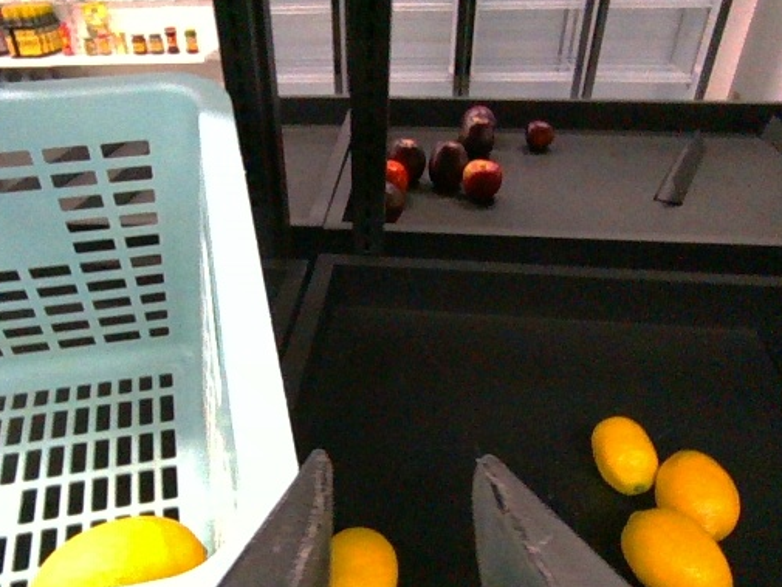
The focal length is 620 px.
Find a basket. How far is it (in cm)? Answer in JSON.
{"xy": [65, 360], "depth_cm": 42.5}
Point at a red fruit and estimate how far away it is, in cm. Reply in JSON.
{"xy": [482, 174], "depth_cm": 113.9}
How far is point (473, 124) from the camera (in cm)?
130.4
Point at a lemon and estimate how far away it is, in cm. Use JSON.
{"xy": [361, 555], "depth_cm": 48.9}
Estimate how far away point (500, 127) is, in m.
1.459
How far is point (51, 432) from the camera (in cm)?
40.1
